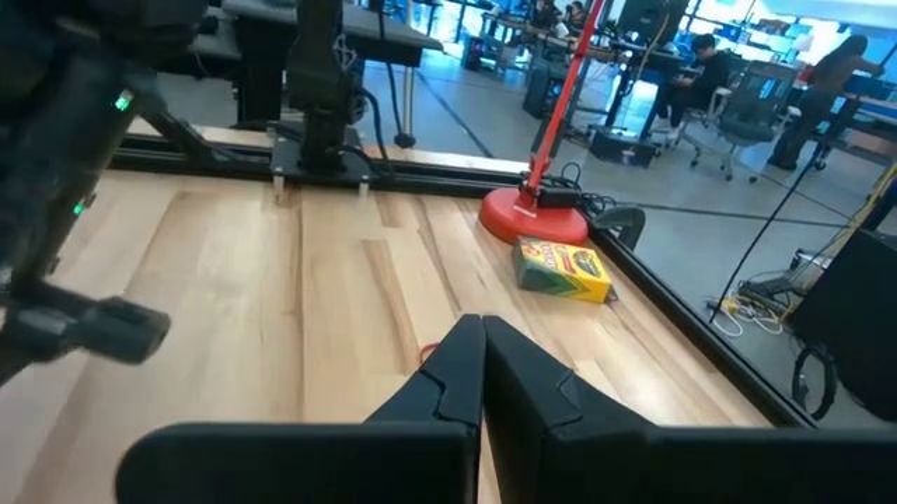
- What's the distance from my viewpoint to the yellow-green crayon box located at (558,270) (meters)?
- 0.484 m
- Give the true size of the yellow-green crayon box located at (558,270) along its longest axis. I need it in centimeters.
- 10.6 cm
